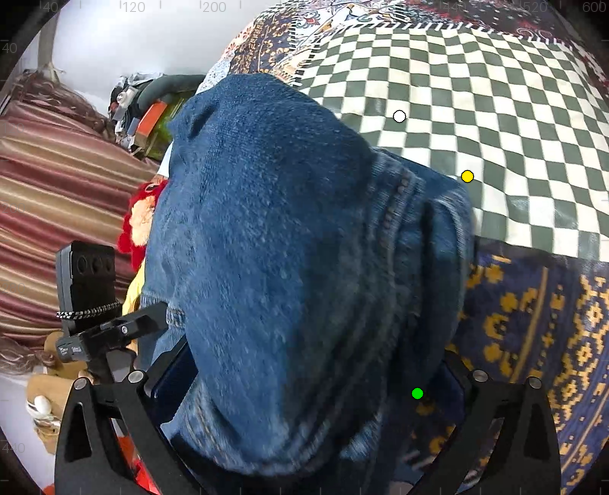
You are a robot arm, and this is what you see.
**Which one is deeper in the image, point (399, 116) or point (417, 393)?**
point (399, 116)

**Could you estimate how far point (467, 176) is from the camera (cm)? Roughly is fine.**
~9 cm

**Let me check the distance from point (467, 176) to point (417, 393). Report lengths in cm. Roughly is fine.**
~11 cm

